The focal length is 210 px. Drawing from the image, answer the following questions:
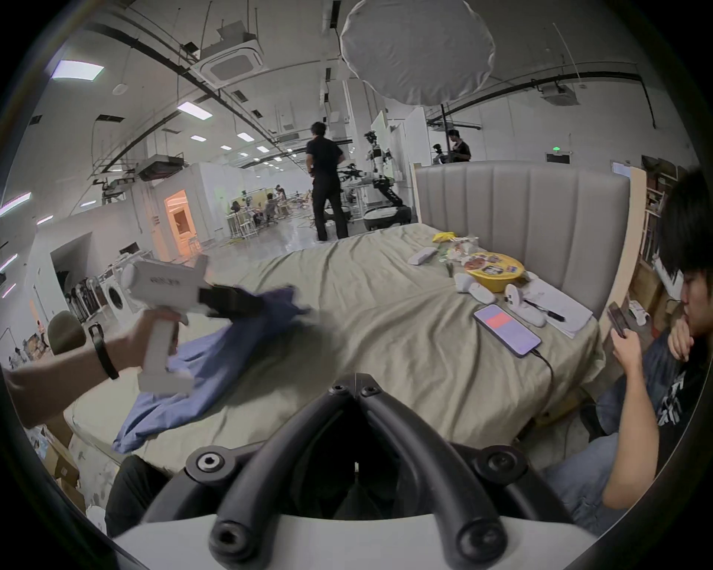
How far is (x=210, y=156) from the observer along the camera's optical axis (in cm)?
550.2

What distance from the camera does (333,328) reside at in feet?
1.640

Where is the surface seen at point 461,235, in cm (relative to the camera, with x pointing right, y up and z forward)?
(47.3, 22.6, 86.6)

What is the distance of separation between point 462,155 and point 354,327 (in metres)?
4.234

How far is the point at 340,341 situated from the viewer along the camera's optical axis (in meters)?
0.455

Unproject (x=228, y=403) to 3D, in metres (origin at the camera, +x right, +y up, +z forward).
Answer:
(-0.254, -0.233, 0.324)

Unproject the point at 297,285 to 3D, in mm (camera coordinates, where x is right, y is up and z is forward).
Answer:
(-218, -1, 752)

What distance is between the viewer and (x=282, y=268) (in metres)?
0.955

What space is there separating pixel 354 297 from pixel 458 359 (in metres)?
0.345

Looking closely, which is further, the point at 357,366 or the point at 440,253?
the point at 440,253

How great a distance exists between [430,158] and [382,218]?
106.4 cm

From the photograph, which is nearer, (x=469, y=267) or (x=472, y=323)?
(x=472, y=323)

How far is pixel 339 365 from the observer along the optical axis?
0.394 m

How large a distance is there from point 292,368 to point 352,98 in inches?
273.27

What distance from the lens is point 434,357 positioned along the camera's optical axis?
1.209 feet

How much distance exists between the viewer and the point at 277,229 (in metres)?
5.513

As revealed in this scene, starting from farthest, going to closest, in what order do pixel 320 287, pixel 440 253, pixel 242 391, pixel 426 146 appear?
pixel 426 146, pixel 440 253, pixel 320 287, pixel 242 391

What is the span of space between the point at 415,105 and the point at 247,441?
165.3 cm

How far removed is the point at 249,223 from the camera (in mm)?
5589

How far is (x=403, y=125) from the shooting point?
284.7 cm

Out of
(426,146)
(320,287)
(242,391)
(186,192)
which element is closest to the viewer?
(242,391)

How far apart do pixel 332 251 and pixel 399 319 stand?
635 millimetres

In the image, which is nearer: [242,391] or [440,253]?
[242,391]
